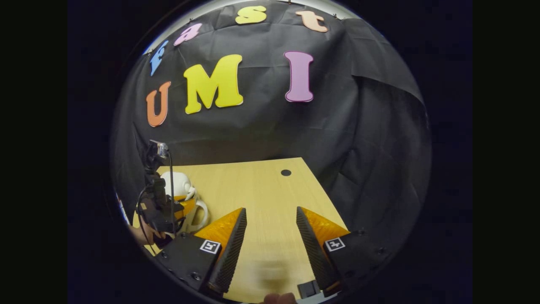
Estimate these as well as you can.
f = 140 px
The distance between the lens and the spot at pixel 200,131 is 0.658 m.
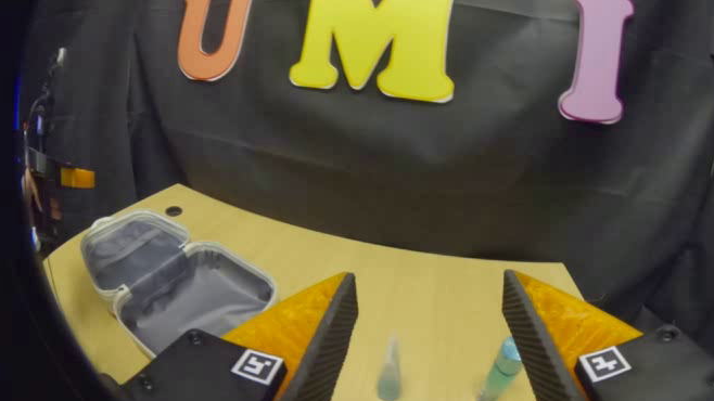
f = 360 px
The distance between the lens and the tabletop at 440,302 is 0.609 m.
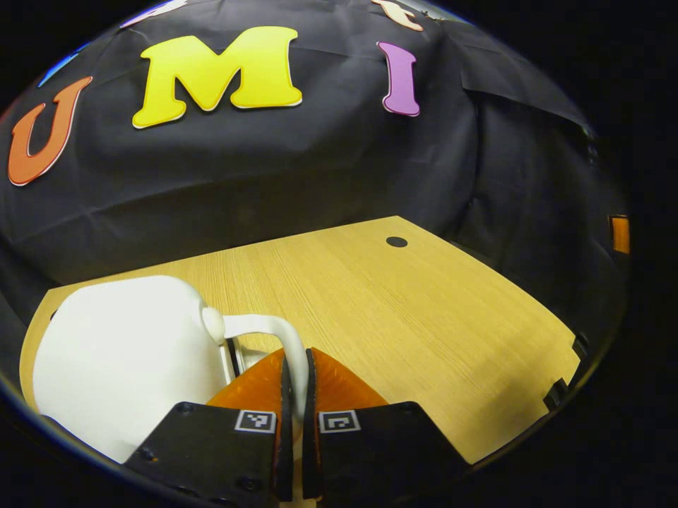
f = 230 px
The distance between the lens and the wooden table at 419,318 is 0.339 m.
